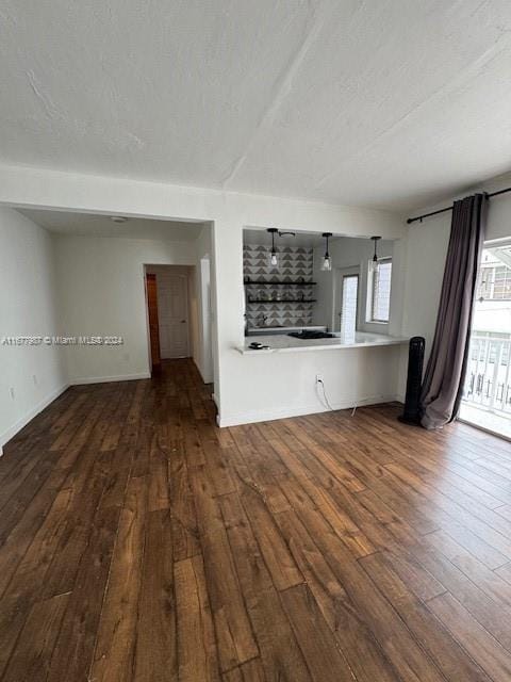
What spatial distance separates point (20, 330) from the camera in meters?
3.25

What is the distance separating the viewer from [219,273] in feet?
9.70

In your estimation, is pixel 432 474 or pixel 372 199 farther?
pixel 372 199

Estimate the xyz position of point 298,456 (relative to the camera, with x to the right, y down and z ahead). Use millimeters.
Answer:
(392, 1050, 2588)

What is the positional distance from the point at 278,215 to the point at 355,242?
7.94ft

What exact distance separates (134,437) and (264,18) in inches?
126

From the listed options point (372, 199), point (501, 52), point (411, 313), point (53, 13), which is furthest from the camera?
point (411, 313)

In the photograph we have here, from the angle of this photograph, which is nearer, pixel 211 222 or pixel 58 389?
pixel 211 222

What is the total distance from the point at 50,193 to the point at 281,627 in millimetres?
3269

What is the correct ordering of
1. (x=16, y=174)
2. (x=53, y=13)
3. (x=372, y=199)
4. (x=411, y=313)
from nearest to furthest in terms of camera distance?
(x=53, y=13), (x=16, y=174), (x=372, y=199), (x=411, y=313)

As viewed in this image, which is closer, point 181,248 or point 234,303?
point 234,303

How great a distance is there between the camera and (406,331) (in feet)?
12.4

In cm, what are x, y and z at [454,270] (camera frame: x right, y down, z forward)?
(207, -74, 297)

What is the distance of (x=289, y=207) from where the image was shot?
311 cm

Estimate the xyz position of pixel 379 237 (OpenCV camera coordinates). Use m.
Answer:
(1.55, -1.30, 3.56)

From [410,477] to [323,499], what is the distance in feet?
2.58

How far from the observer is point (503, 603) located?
1.31 m

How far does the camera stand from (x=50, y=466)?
8.05 feet

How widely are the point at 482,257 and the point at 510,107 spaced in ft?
5.52

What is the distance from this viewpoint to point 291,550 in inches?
62.9

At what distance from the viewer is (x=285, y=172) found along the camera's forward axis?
7.91ft

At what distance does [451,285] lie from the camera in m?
2.99

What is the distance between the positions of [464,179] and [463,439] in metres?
2.50
